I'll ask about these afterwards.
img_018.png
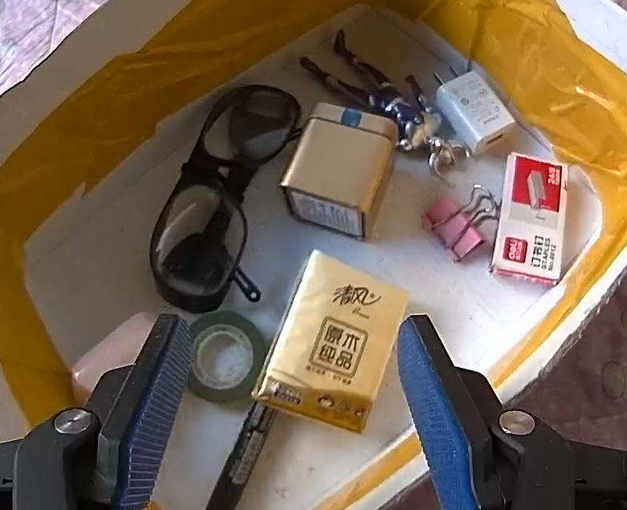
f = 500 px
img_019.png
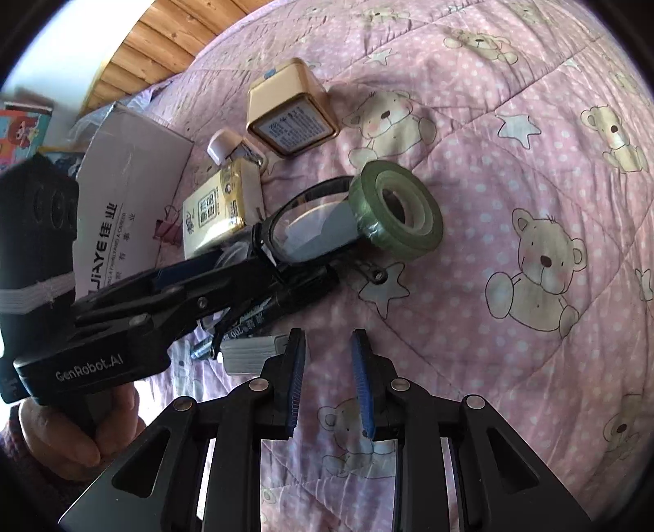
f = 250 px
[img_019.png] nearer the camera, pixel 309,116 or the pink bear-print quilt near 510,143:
the pink bear-print quilt near 510,143
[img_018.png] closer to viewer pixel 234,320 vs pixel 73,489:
pixel 73,489
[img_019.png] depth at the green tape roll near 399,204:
107 mm
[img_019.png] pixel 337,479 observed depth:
115 mm
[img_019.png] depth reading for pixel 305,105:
124 mm
